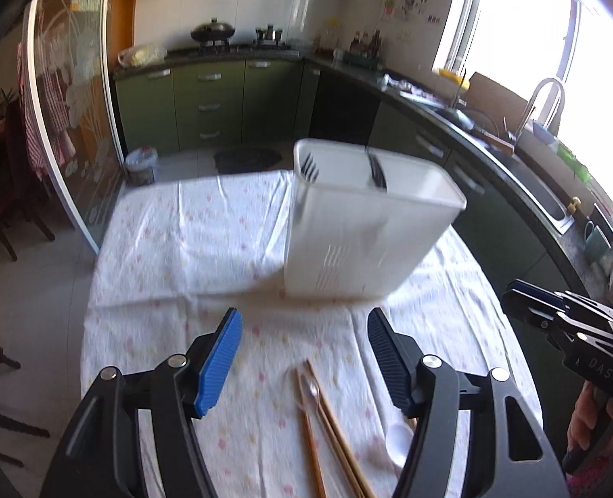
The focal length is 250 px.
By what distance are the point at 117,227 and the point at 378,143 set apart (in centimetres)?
95.7

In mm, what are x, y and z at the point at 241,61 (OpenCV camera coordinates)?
(-410, -1204, 1216)

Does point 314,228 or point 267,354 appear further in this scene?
point 267,354

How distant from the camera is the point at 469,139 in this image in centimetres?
61.0

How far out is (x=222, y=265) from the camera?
29.0cm

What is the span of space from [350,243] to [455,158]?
24.93 inches

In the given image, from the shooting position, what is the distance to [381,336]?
3.94 inches

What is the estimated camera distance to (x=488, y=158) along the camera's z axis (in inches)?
21.67

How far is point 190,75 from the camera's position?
1.16m

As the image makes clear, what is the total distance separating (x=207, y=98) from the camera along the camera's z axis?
1.34 metres

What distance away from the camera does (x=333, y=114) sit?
120.6 cm

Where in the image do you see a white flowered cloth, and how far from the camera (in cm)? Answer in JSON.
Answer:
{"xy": [185, 237], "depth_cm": 30.7}

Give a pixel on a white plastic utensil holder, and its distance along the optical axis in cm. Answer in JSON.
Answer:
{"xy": [359, 233], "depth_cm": 19.1}

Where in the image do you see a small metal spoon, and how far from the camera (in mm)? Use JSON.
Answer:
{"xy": [312, 391], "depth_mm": 213}

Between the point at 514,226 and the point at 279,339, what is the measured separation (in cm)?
62.3

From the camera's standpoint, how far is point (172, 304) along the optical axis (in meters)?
0.24

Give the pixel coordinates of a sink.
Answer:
(549, 197)

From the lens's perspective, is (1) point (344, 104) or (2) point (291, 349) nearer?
(2) point (291, 349)

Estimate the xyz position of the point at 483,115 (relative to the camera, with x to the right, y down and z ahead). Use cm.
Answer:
(81.5, -61.9, 80.3)

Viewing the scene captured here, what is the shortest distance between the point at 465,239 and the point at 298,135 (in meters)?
1.48

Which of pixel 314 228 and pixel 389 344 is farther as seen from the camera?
pixel 314 228
